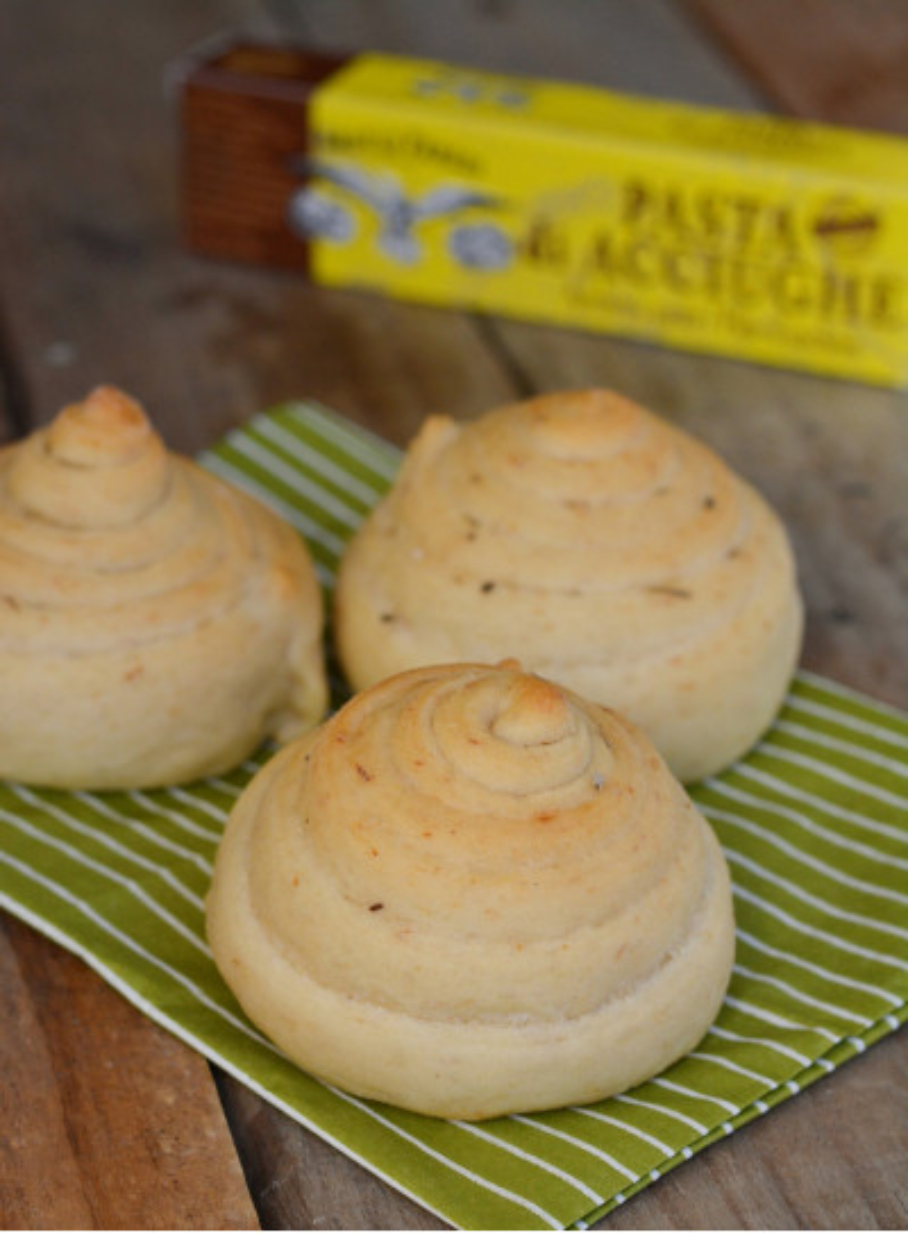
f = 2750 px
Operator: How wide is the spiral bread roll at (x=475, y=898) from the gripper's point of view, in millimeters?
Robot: 73 millimeters
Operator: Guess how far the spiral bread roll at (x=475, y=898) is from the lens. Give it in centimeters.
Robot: 38.1 centimeters
